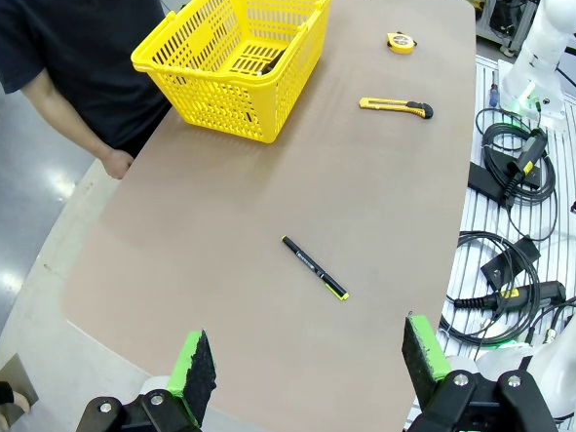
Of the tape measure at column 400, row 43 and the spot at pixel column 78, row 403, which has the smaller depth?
tape measure at column 400, row 43
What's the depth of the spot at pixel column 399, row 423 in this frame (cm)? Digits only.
41
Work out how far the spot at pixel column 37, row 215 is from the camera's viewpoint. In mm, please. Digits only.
1705
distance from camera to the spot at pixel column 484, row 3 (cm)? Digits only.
195
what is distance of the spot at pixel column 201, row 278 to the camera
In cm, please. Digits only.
52
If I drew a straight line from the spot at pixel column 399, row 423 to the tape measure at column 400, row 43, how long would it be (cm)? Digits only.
75
